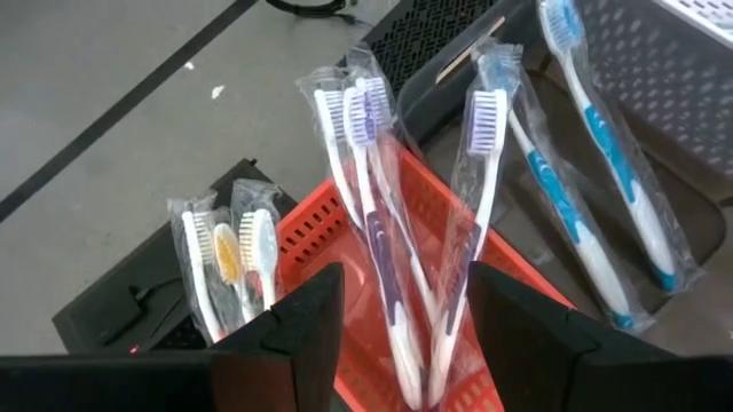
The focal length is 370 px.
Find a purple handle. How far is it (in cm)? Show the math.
Position in the image: (375, 229)
Endpoints: (371, 212), (395, 307)
Size in pixels = √((395 − 371)² + (307 − 212)²) = 98 px
Actual size ≈ 5.0 cm
Depth = focal length × actual size ÷ size in pixels = 370 × 5.0 ÷ 98 = 18.9 cm
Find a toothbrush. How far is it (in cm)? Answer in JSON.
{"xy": [561, 23], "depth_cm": 19.8}
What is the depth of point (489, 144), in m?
0.170
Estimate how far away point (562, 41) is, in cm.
20.3
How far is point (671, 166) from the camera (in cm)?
23.5
